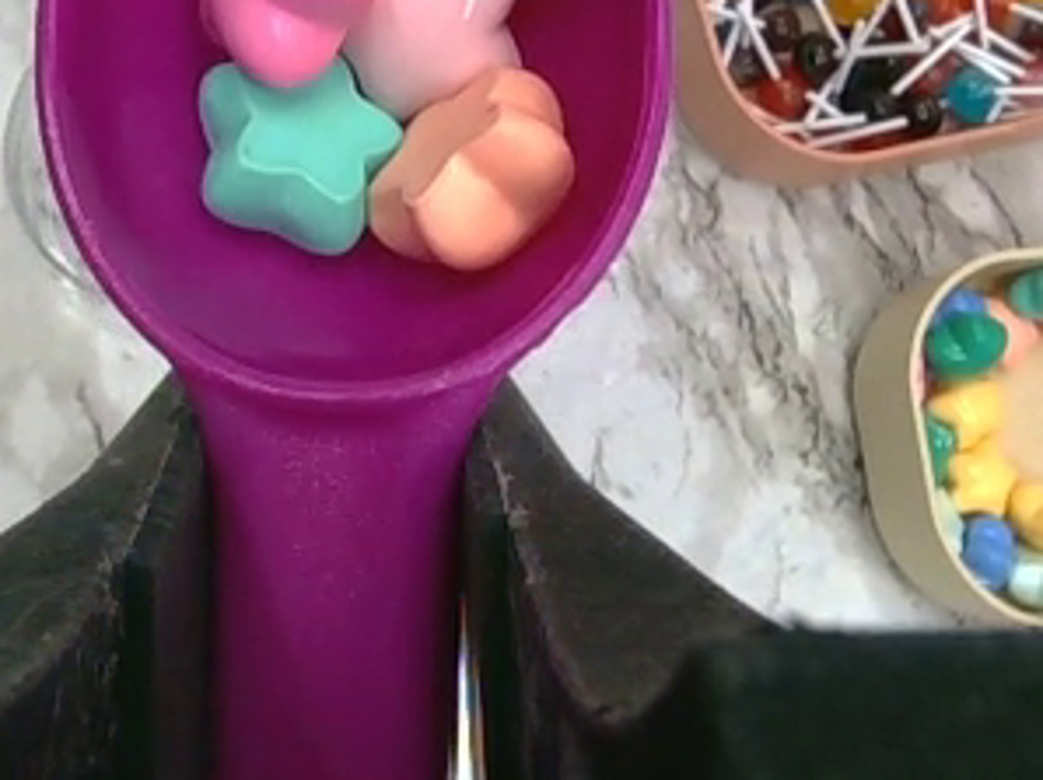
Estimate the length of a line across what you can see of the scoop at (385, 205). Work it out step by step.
Actual span: about 5.2 cm
Edge pixels: (62, 202), (639, 208)
Span in the image = sqrt((639 - 62)^2 + (208 - 202)^2) = 577 px
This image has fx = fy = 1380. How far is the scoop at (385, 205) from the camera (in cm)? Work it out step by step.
Distance from the camera = focal length * actual span / span in the image = 1380 * 5.2 / 577 = 12.4 cm
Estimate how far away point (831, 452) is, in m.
0.402
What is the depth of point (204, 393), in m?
0.121
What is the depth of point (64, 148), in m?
0.125
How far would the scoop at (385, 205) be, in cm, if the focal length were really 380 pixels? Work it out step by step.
Distance from the camera = focal length * actual span / span in the image = 380 * 5.2 / 577 = 3.4 cm
